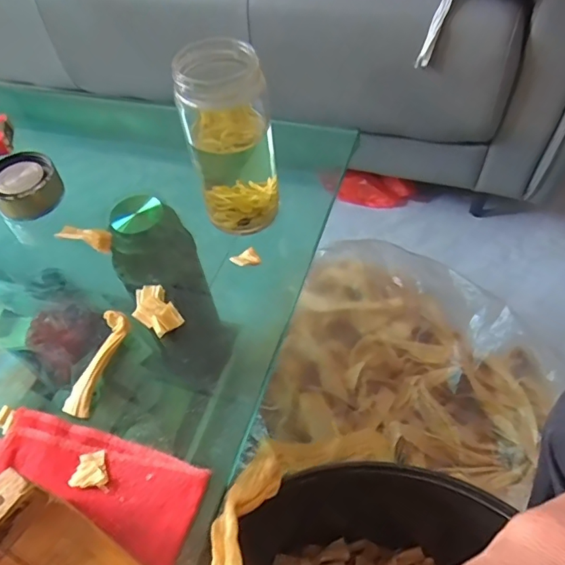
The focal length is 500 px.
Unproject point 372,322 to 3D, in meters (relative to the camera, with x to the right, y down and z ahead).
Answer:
(0.142, 0.063, 0.792)

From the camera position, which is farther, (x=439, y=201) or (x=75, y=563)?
(x=439, y=201)

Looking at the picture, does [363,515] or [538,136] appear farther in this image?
[538,136]

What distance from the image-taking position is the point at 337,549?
0.52 meters

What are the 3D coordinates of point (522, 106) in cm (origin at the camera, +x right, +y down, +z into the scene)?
(36.8, -26.9, 76.5)

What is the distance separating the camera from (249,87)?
0.36m

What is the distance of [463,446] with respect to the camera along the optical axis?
2.282 ft

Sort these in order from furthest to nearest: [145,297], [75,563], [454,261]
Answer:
[454,261], [145,297], [75,563]

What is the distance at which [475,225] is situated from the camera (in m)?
1.02

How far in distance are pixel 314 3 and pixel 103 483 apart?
708mm

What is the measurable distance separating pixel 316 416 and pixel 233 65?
1.435 feet

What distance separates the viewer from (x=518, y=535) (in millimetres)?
206

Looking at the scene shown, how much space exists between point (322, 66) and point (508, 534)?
0.76 m

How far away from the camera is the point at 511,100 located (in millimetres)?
759

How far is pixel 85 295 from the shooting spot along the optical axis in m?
0.74

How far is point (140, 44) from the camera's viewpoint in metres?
0.90

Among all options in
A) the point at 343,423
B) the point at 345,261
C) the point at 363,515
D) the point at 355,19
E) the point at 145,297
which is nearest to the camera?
the point at 145,297

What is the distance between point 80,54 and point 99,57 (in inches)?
1.45

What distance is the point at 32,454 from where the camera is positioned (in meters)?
0.34

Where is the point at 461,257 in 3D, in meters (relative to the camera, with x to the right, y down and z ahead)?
(0.353, -0.050, 0.987)

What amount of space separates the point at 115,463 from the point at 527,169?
821mm

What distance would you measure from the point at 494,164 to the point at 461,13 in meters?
0.30

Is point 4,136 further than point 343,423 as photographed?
No
